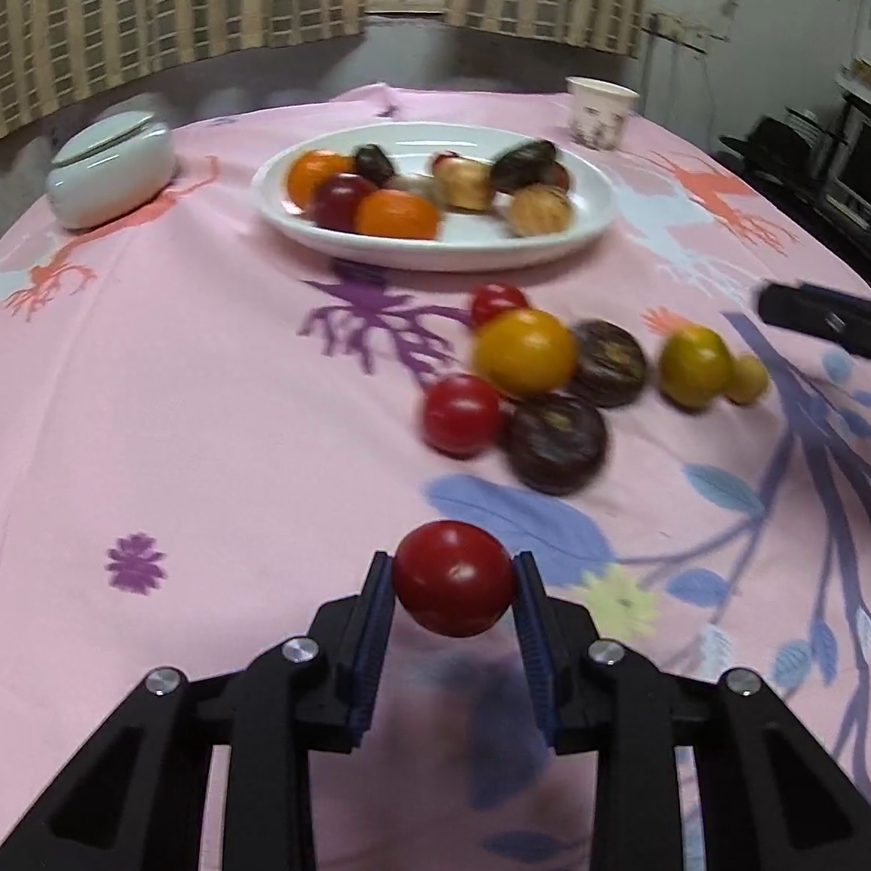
Which object, the pink patterned cloth or the red tomato at <452, 574>, has more distance to the camera? Answer in JSON.

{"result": "pink patterned cloth"}

Which object, the paper cup or the white jar at <109, 169>, has more distance to the camera? Answer in JSON.

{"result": "paper cup"}

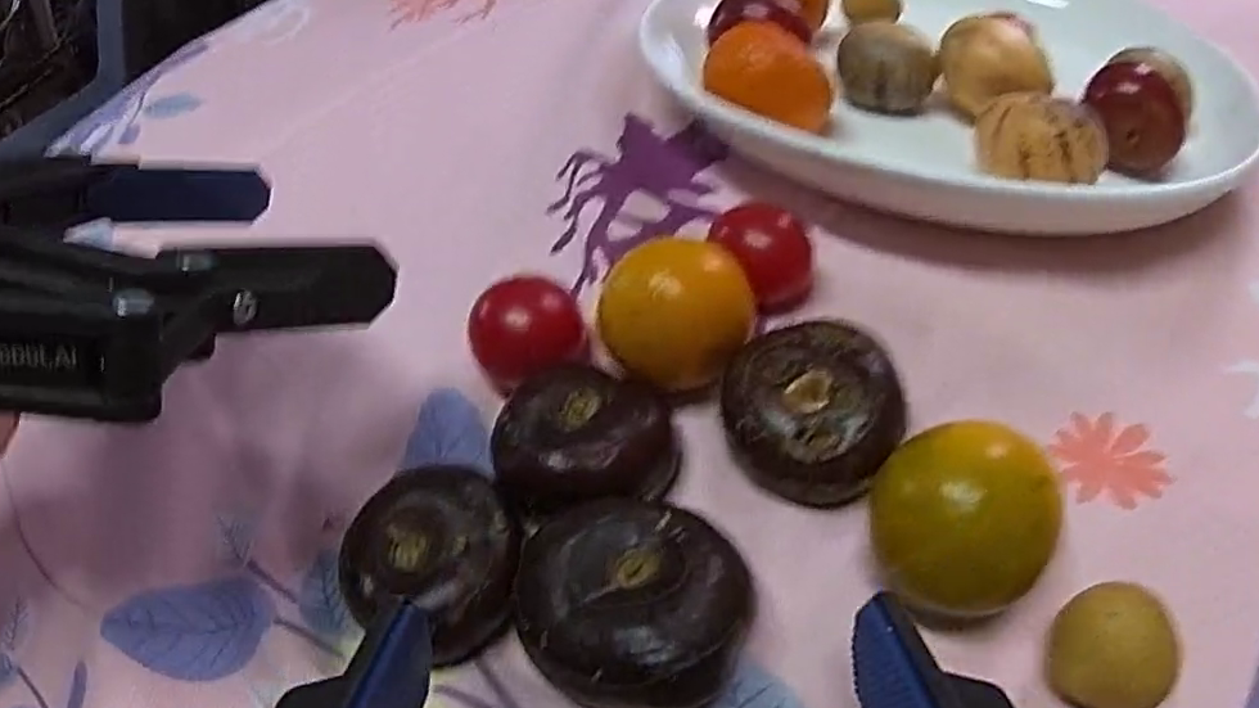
Which object, the small yellow fruit at <1117, 655> or the orange fruit at <673, 302>, has more distance to the camera? Answer in JSON.

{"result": "orange fruit"}

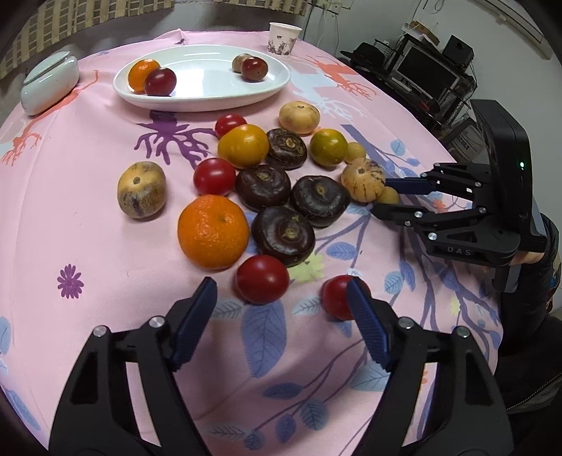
Which object, the white plate or the small brown fruit at <141, 187>, has more distance to the camera? Answer in JSON.

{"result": "white plate"}

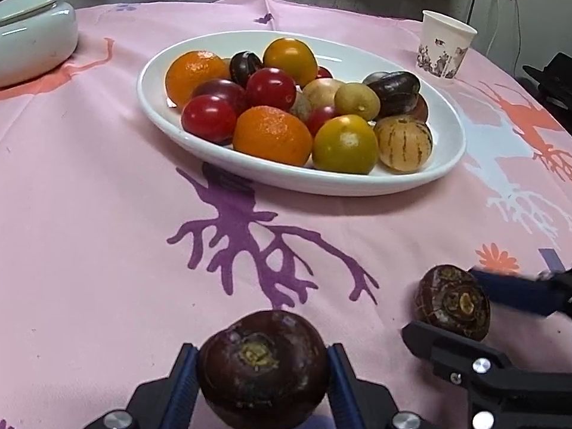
Which object, the red tomato at <268, 88> or the lid at <30, 2>, has more distance to the camera? Answer in JSON.

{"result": "lid"}

